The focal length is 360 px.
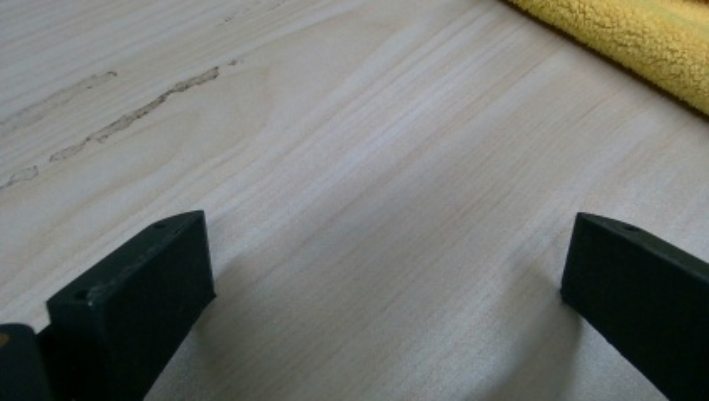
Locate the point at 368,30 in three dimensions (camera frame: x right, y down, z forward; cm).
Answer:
(0.6, -6.8, 14.4)

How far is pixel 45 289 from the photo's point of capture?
9.8 centimetres

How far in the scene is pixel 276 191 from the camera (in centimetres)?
11.2

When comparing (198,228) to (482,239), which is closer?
(198,228)

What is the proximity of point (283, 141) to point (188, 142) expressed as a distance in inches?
1.24

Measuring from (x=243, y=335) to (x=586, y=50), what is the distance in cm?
15.7

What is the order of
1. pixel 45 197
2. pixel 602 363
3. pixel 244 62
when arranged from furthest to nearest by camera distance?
pixel 244 62, pixel 45 197, pixel 602 363

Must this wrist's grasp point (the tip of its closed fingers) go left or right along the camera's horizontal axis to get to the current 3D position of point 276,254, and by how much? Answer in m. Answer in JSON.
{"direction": "left", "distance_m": 0.032}

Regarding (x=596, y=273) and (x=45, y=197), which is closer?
(x=596, y=273)

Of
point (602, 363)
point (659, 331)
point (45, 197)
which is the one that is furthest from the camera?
point (45, 197)

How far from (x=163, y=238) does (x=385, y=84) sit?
92mm

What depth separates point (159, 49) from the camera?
0.140 metres

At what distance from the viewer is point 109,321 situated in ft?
0.178

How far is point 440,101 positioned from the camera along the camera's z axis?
5.03 inches

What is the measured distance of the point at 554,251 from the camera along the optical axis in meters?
0.103

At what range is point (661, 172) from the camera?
0.115 meters

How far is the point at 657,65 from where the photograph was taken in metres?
0.125

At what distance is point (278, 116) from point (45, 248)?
0.258 ft

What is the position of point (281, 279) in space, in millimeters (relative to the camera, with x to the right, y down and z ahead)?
(-20, 22, 100)

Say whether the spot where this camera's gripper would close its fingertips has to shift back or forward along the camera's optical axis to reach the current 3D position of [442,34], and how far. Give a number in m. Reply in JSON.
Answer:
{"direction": "forward", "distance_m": 0.030}

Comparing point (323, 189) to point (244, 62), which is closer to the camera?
point (323, 189)

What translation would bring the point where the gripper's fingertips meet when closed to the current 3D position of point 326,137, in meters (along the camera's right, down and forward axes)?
(-0.019, -0.028, 0.007)

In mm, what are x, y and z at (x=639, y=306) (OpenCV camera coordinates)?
(53, 20, 67)

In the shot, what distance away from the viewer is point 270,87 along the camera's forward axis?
131mm

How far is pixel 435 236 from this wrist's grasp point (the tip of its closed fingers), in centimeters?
1.6

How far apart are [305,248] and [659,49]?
0.452 ft
